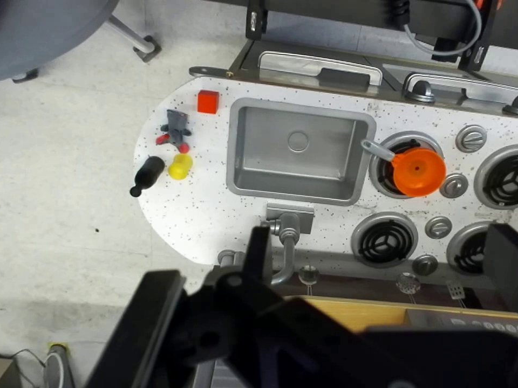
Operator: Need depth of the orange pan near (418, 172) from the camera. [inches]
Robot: 27.5 in.
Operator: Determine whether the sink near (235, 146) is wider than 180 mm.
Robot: Yes.
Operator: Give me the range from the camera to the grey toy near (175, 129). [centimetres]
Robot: 68.4 cm.
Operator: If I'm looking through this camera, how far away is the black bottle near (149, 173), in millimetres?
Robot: 697 mm.
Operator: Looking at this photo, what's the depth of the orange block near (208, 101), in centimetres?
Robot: 64.7 cm.
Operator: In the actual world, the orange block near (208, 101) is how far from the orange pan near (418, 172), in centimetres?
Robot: 37.7 cm.
